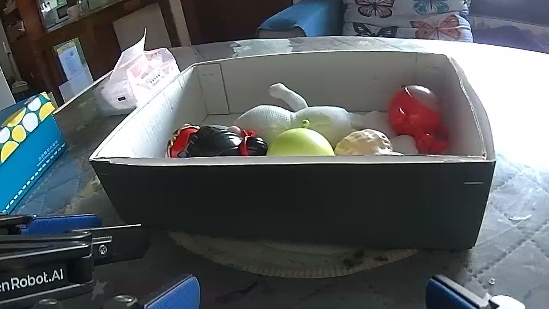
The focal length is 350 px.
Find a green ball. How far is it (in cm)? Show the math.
Pixel: (295, 142)
Endpoints: (272, 142), (327, 141)
Apparent size = √((327 - 272)² + (142 - 141)²) = 55 px
Real size ≈ 4.2 cm
Depth = focal length × real size / apparent size = 350 × 4.2 / 55 = 26.7 cm
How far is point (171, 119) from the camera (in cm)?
34.0
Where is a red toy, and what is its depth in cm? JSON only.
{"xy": [413, 108], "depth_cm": 30.0}
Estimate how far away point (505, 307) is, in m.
0.080
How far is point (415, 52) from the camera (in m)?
0.318
